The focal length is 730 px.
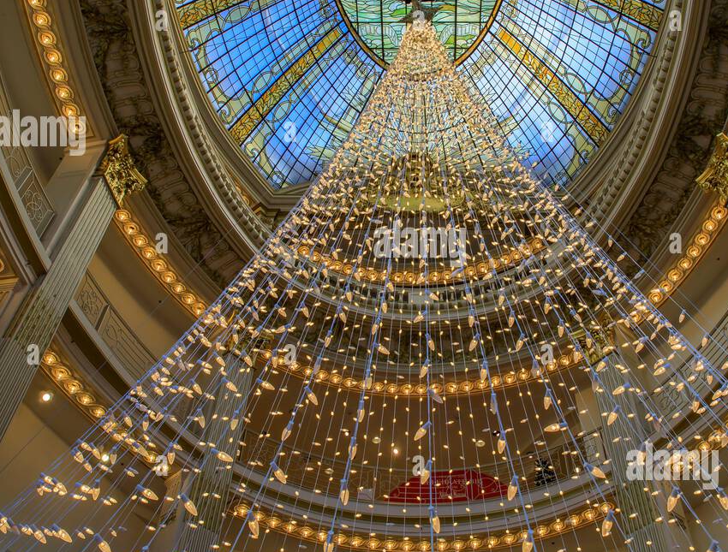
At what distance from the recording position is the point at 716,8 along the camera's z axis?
1354cm

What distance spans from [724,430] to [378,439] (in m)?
9.66

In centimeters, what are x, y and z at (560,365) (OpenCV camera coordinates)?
(468, 212, 1707)

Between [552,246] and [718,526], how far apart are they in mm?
7384

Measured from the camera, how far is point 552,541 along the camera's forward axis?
49.1 ft

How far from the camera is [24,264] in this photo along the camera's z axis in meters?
11.6

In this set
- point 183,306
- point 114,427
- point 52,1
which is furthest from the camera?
point 183,306

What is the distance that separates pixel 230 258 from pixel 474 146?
6.23m

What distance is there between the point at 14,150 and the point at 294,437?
8.79 meters

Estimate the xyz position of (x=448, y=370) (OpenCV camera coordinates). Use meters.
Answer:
(2.10, 2.34, 17.99)

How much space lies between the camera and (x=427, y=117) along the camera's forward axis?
1884 centimetres

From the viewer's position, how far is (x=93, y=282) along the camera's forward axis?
1446 cm

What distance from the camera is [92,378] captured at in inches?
522

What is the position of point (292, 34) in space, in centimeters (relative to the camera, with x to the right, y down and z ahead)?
(-203, -695, 2137)

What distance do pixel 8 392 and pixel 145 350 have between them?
190 inches

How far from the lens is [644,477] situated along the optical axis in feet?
41.8

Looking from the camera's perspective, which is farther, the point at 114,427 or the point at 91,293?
the point at 91,293

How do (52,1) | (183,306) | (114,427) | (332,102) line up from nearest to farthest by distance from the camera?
(114,427) < (52,1) < (183,306) < (332,102)

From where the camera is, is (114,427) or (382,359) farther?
(382,359)

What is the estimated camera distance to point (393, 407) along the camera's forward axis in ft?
60.5

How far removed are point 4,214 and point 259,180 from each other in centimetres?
980

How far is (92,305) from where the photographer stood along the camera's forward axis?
14.1 metres

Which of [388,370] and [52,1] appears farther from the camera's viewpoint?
[388,370]
